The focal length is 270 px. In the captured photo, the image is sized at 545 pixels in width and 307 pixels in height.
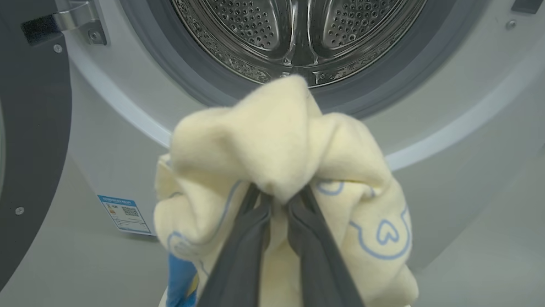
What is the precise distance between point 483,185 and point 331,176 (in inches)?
13.36

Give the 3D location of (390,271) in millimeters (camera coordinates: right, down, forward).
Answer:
(40, 40, 94)

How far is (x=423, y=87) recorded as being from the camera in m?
0.268

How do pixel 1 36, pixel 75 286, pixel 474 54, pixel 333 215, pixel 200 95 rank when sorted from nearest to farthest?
pixel 333 215, pixel 1 36, pixel 474 54, pixel 200 95, pixel 75 286

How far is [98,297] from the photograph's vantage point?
0.458 metres

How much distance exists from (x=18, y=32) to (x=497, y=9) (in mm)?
382

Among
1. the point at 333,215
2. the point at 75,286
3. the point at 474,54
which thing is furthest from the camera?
the point at 75,286

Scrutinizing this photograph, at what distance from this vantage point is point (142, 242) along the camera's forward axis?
532 mm

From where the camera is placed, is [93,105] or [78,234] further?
[78,234]

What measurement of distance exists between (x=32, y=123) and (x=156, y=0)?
0.153 meters

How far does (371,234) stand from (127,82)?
1.011ft

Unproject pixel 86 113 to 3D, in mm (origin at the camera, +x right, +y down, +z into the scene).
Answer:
(-223, -48, 321)

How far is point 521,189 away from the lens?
0.680 m

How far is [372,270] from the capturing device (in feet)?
0.308

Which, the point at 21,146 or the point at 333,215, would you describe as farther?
the point at 21,146

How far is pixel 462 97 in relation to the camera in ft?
0.873

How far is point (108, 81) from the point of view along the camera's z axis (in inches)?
11.83

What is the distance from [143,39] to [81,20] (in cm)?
5.4

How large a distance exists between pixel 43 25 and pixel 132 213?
0.333 m

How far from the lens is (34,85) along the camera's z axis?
0.215 meters

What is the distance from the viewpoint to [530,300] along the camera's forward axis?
47.9cm

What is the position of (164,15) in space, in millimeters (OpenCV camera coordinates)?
(-109, -138, 263)
